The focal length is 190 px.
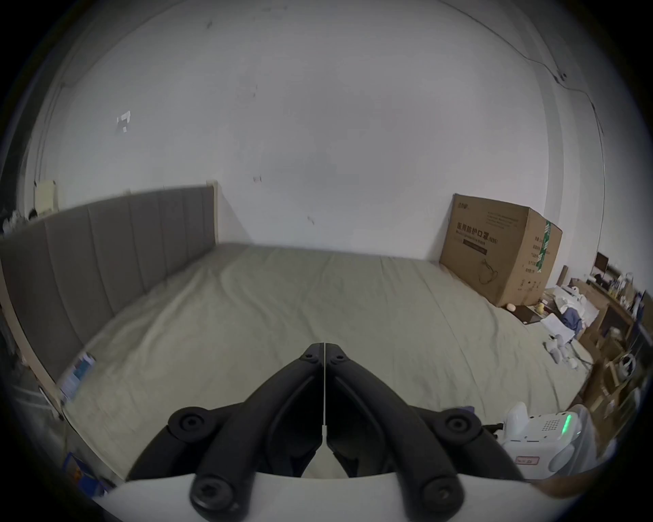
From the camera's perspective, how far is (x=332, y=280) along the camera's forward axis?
2.564 feet

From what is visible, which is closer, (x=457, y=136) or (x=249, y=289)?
(x=249, y=289)

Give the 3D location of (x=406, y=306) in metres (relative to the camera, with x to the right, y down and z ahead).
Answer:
(0.288, 0.159, 0.648)

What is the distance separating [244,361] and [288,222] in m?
0.887

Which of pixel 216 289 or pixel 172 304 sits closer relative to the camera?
pixel 172 304

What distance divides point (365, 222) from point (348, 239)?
148 mm

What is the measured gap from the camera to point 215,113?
2.724 ft

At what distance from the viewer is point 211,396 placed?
0.841ft

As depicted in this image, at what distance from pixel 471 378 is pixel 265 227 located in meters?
1.185

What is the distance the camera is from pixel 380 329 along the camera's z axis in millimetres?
516

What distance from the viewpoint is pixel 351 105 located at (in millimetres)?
876

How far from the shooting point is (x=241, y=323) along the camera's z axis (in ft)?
1.532

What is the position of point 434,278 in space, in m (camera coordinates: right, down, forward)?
(0.574, 0.087, 0.927)

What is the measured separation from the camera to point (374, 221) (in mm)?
1142

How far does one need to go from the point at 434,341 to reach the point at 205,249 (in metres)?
1.129

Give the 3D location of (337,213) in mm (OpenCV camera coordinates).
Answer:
(63, -283, 1117)

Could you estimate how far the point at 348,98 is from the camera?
85.7 centimetres

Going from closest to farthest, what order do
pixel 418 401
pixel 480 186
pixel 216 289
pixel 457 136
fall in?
pixel 418 401 < pixel 216 289 < pixel 457 136 < pixel 480 186

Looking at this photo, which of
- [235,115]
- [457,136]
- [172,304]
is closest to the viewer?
[172,304]

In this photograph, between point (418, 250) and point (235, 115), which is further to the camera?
point (418, 250)

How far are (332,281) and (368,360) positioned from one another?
0.400 metres

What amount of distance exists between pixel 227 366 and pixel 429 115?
60.91 inches

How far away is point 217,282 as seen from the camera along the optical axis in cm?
64.4
